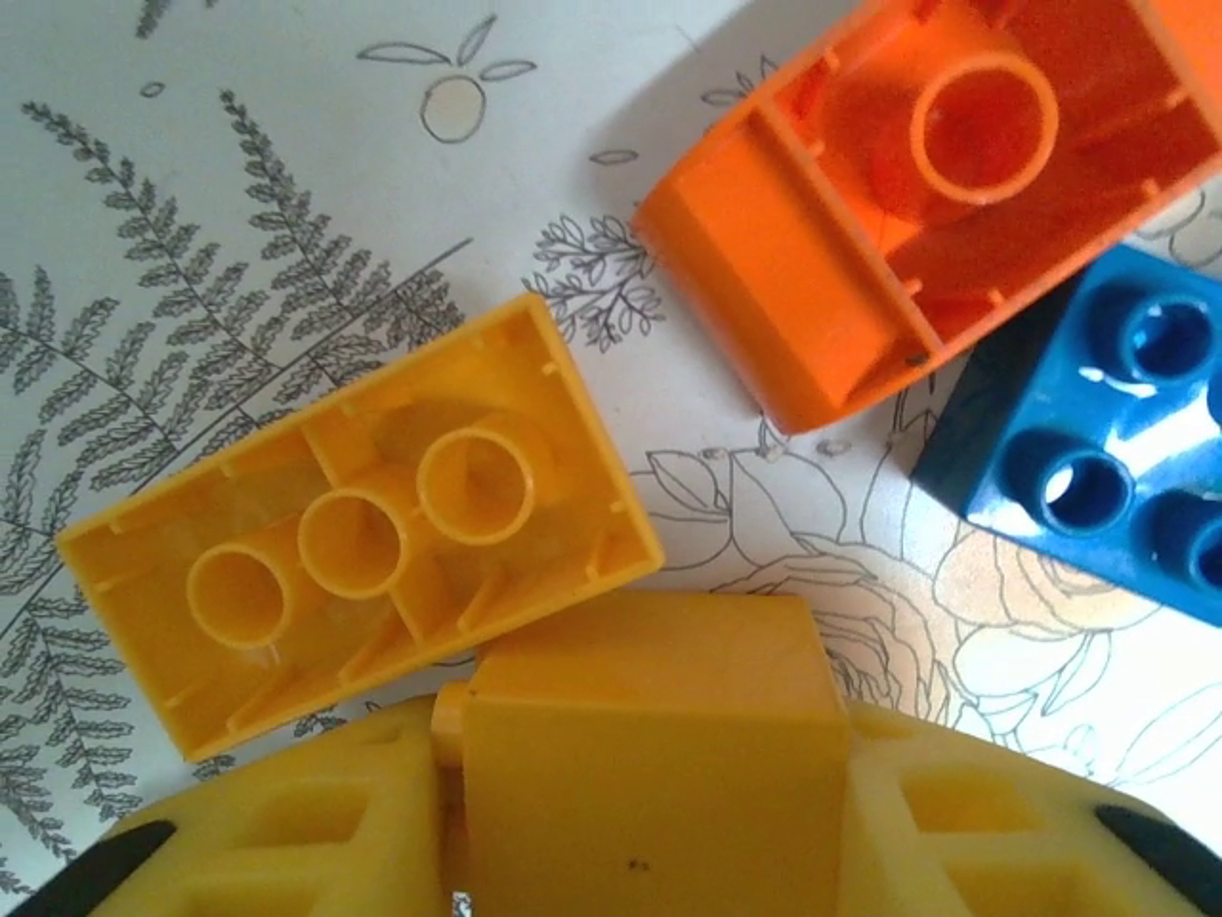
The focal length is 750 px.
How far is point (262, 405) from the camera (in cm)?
10.4
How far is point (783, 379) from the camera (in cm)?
8.2
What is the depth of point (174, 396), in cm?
10.5
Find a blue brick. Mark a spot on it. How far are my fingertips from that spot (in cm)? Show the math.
Where the fingertips would meet: at (631, 732), depth: about 9.4 cm
Blue brick: at (1075, 444), depth: about 7.3 cm
Ahead = object depth - fingertip depth = 7.3 - 9.4 = -2.1 cm
Right of the fingertips: about 4.4 cm
Down from the fingertips: about -3.6 cm
Straight-line distance = sqrt(ahead^2 + right^2 + down^2) = sqrt((-2.1)^2 + 4.4^2 + (-3.6)^2) = 6.1 cm
